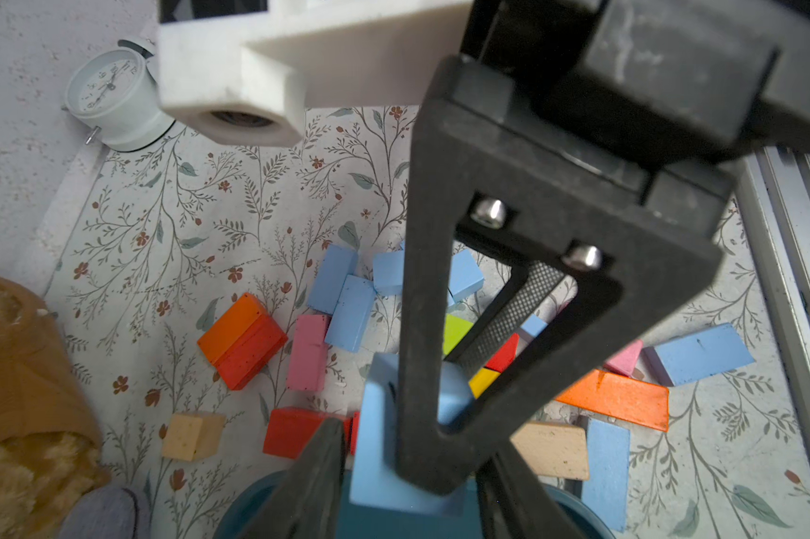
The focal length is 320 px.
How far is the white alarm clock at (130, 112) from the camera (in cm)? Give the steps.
Physical size ≈ 12.3 cm
Edges: (96, 56), (149, 144)
Apparent size = √((149 - 96)² + (144 - 56)²) = 103 px
Distance from the camera = focal length × physical size / apparent size = 320 × 12.3 / 103 = 38.2 cm
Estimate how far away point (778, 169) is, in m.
0.281
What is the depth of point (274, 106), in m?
0.077
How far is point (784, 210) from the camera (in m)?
0.269
